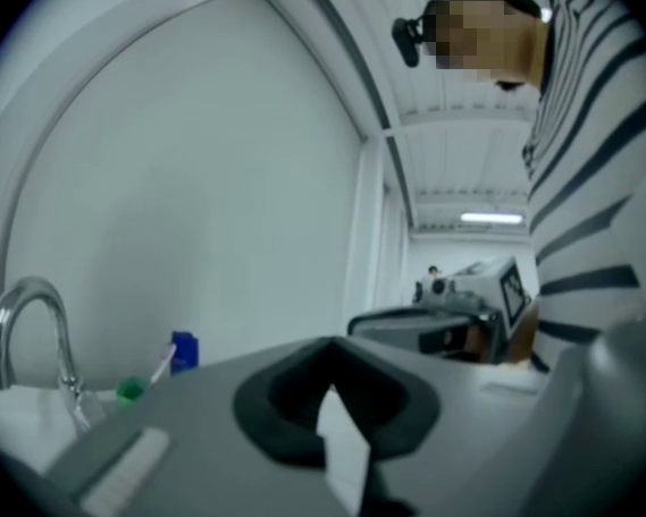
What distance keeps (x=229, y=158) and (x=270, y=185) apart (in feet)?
0.635

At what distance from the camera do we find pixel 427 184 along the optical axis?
243.4 cm

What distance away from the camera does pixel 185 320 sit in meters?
0.399

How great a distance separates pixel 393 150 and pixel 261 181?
6.417 ft

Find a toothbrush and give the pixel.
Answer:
(162,363)

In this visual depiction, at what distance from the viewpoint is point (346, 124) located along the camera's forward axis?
1183mm

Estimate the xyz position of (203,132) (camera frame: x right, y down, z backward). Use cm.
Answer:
(-35.9, -37.2, -37.9)

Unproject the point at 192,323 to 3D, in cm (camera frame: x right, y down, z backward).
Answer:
(-37.9, 19.1, -41.6)

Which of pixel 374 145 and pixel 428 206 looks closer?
pixel 374 145

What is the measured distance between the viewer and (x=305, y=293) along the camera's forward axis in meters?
0.892

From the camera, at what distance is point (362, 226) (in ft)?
4.409

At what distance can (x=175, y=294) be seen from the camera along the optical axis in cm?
37.6

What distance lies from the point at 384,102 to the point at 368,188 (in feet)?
2.708

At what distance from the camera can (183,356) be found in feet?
0.695

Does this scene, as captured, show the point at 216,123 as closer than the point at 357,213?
Yes

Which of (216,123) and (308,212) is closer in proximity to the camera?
(216,123)

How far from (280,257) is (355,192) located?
99.7 cm

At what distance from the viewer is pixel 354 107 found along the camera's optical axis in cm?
115.5
